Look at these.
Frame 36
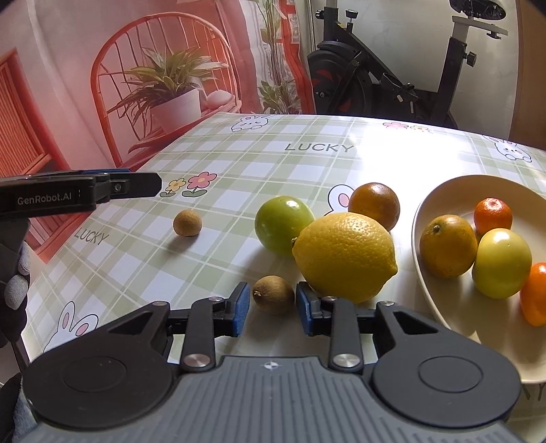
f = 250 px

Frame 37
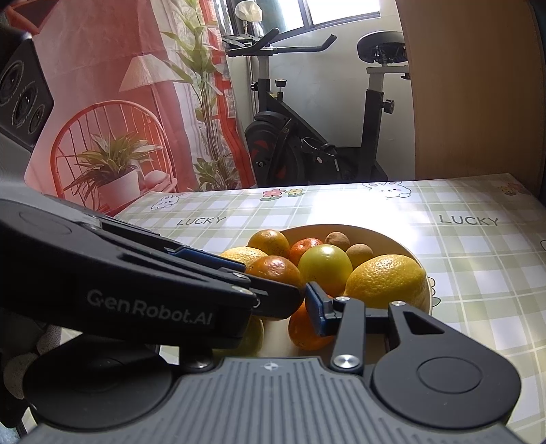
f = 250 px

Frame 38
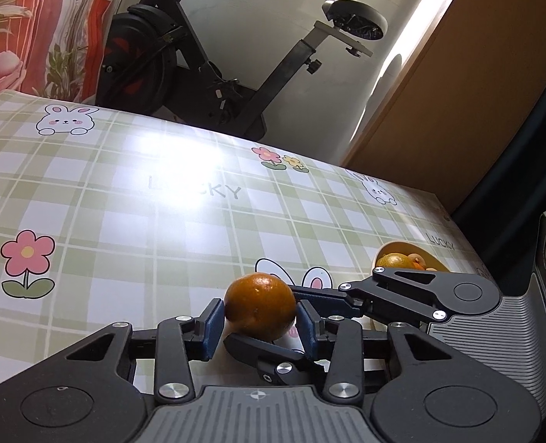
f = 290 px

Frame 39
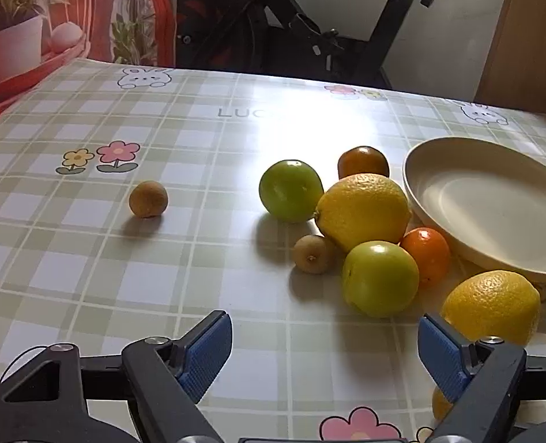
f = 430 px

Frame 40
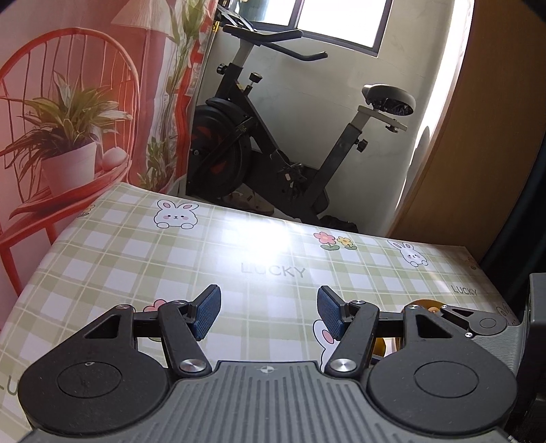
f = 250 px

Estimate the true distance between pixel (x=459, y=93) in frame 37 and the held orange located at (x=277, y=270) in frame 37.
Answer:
That's roughly 49.9 centimeters.
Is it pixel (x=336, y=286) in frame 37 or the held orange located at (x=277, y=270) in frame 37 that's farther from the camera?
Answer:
It's pixel (x=336, y=286) in frame 37.
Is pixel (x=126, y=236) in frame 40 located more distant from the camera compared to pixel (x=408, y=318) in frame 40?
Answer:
Yes.
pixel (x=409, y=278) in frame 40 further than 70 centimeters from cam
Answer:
No.
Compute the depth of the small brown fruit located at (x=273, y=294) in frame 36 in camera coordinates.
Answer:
15.0 centimeters or so.
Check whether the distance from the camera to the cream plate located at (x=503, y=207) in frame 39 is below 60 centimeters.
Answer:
Yes.
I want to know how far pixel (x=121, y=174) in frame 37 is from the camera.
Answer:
Around 67.1 centimeters.
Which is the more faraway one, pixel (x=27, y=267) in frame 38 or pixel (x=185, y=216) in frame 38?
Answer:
Looks like pixel (x=185, y=216) in frame 38.
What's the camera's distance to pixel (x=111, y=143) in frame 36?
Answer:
50.3 centimeters, roughly.
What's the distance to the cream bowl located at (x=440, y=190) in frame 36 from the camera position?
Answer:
Approximately 18.1 centimeters.
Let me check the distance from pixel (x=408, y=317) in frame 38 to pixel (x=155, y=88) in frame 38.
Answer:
Around 107.1 centimeters, point to point.
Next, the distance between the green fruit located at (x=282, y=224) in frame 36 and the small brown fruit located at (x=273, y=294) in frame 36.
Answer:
Just about 5.1 centimeters.
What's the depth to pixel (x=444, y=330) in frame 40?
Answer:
Estimated at 6.7 centimeters.
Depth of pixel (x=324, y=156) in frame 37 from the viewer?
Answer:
The depth is 83.0 centimeters.
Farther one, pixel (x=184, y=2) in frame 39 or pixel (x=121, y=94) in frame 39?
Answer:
The more distant is pixel (x=184, y=2) in frame 39.
